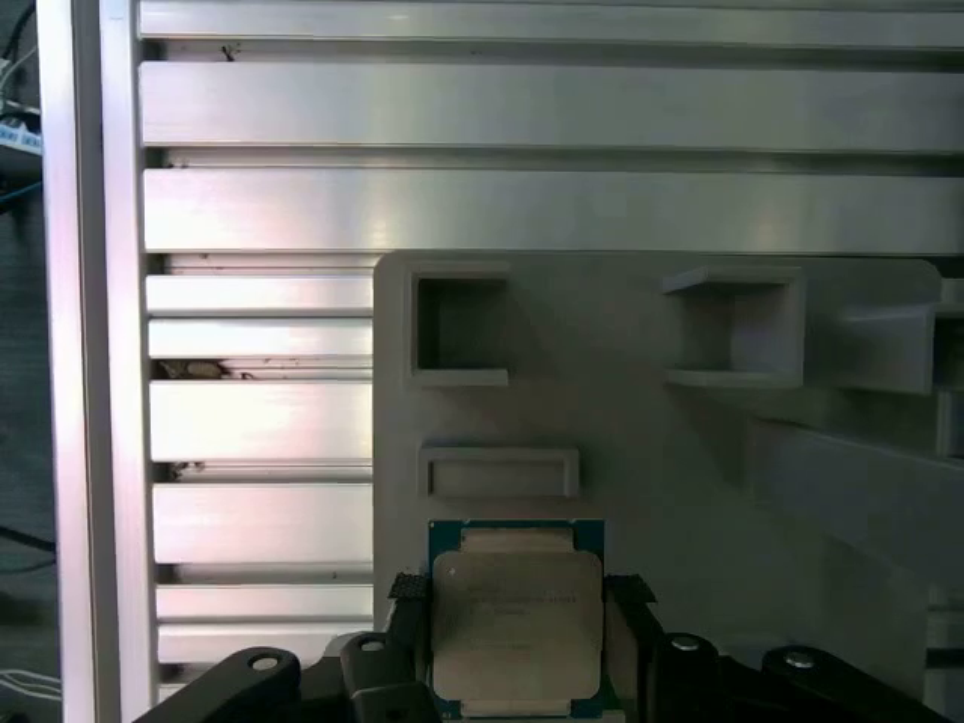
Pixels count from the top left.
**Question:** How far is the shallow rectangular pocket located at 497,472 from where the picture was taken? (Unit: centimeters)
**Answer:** about 21.1 centimeters

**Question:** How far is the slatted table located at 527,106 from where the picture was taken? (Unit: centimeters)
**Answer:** about 22.4 centimeters

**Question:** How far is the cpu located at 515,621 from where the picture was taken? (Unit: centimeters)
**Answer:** about 14.2 centimeters

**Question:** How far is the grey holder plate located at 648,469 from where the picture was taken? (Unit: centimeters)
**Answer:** about 22.5 centimeters

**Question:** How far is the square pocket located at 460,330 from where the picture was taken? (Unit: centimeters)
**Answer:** about 22.1 centimeters

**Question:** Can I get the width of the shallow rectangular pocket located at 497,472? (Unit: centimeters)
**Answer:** about 1.8 centimeters

